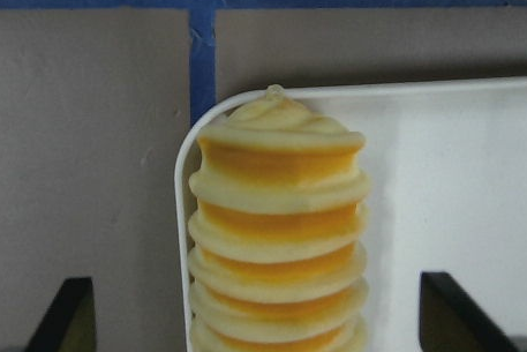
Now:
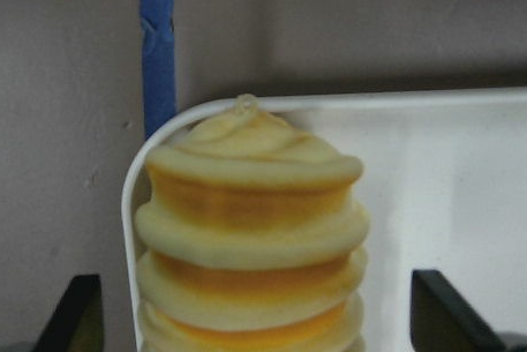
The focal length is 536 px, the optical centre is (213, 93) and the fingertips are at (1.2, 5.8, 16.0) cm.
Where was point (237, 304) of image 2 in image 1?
[272, 241]
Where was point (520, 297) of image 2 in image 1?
[493, 252]
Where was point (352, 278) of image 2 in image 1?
[357, 225]
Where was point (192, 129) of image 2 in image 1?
[231, 114]
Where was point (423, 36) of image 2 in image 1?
[409, 40]
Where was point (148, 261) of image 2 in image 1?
[200, 214]
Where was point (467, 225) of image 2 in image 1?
[448, 191]
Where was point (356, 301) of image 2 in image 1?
[361, 248]
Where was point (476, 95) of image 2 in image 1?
[451, 85]
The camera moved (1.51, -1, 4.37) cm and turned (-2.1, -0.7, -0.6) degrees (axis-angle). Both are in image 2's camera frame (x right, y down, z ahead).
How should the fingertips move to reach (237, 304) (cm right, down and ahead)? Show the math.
Match in image 1: (272, 241)
Lens distortion: small
Without the rotation = (272, 241) rotated by (2.1, 0.7, 0.6) degrees = (277, 221)
Shift in y = 221 - 304 = -83 px
Pixels from centre = 221 - 93 = 128 px
Depth = (focal length × move down - pixels from centre × move ahead) / shift = (536 × (-1) - 128 × 4.37) / (-83) = (-536 - 559.36) / (-83) = -1095.36 / (-83) = 13.2 cm
Right of the camera = (x - centre x) × depth / focal length = (237 - 213) × 13.2 / 536 = 0.6 cm
Down from the camera = (y - centre y) × depth / focal length = (304 - 93) × 13.2 / 536 = 5.2 cm
From the fingertips = (right, down, depth) - fingertips = (0.6, 5.2, 13.2) - (1.2, 5.8, 16.0) = (-0.6, -0.6, -2.8) cm
Would closing now pinch that exact spot? maybe
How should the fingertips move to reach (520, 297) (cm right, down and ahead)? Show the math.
Match in image 1: (493, 252)
Lens distortion: small
Without the rotation = (493, 252) rotated by (2.1, 0.7, 0.6) degrees = (497, 235)
Shift in y = 235 - 297 = -62 px
Pixels from centre = 235 - 93 = 142 px
Depth = (focal length × move down - pixels from centre × move ahead) / shift = (536 × (-1) - 142 × 4.37) / (-62) = (-536 - 620.54) / (-62) = -1156.54 / (-62) = 18.7 cm
Right of the camera = (x - centre x) × depth / focal length = (520 - 213) × 18.7 / 536 = 10.7 cm
Down from the camera = (y - centre y) × depth / focal length = (297 - 93) × 18.7 / 536 = 7.1 cm
From the fingertips = (right, down, depth) - fingertips = (10.7, 7.1, 18.7) - (1.2, 5.8, 16.0) = (9.5, 1.3, 2.7) cm
Would closing now pinch that exact spot? no
